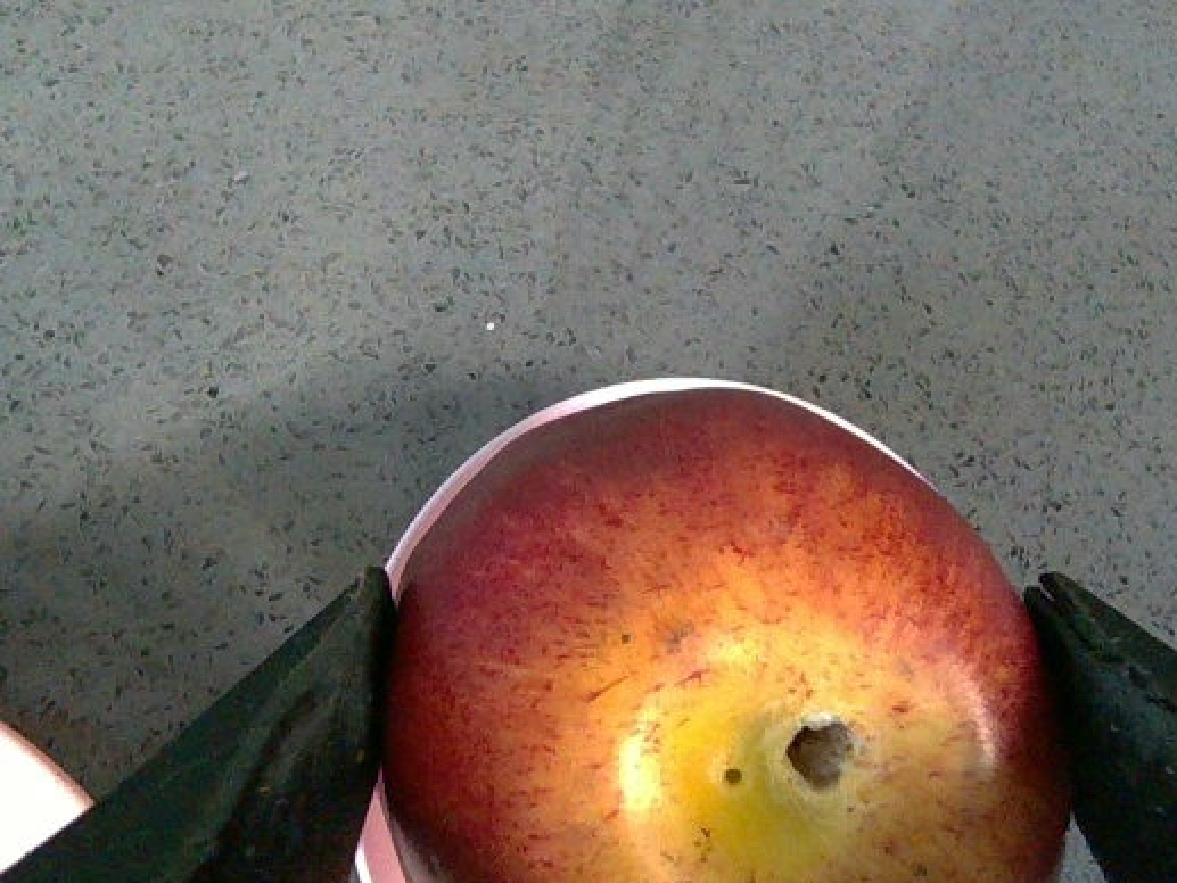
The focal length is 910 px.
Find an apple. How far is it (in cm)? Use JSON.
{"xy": [722, 697], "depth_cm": 7.8}
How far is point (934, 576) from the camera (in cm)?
8.6
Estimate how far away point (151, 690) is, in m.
0.17
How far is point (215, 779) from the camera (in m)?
0.07
